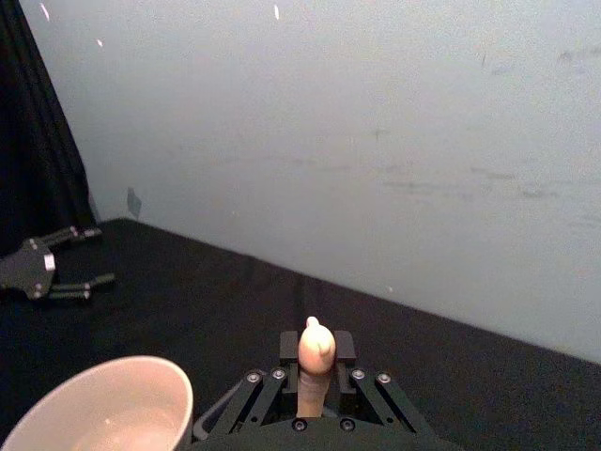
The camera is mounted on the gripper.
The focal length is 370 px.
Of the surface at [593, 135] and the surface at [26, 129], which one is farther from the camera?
The surface at [26, 129].
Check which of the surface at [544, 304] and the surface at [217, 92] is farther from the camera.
The surface at [217, 92].
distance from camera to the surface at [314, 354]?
145 millimetres.
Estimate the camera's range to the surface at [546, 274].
364 millimetres.
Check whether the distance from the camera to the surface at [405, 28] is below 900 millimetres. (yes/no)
Yes.
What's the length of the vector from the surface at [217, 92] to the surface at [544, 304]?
494 millimetres.
